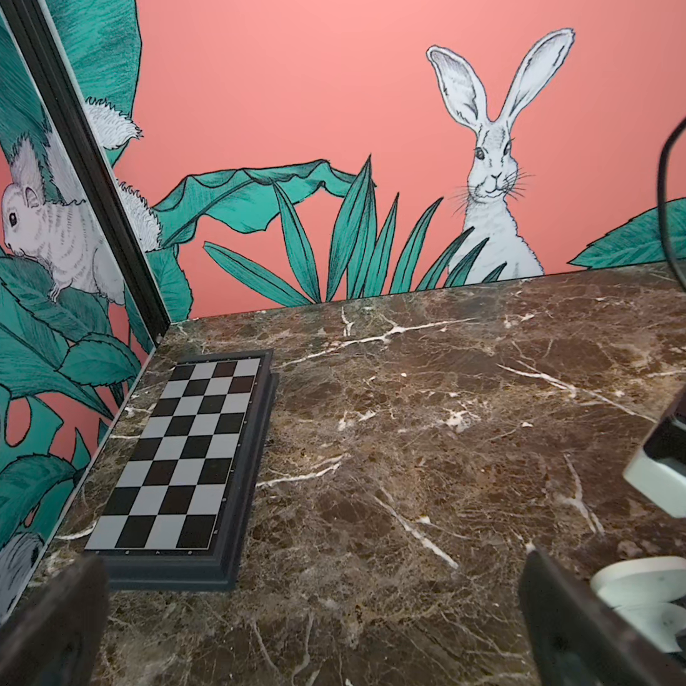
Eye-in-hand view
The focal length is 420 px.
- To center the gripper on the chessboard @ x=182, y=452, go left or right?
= left
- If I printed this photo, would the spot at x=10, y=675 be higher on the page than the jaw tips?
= no
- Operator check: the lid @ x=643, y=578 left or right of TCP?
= right
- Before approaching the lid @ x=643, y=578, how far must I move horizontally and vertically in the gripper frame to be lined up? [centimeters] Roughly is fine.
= 20 right; 15 down
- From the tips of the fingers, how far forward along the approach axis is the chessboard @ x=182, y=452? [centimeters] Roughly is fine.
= 26
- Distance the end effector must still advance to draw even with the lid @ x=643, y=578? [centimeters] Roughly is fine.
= 10
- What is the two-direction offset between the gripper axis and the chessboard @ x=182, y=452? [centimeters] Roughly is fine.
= 12 left; 19 down
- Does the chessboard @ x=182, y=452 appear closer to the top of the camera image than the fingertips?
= yes
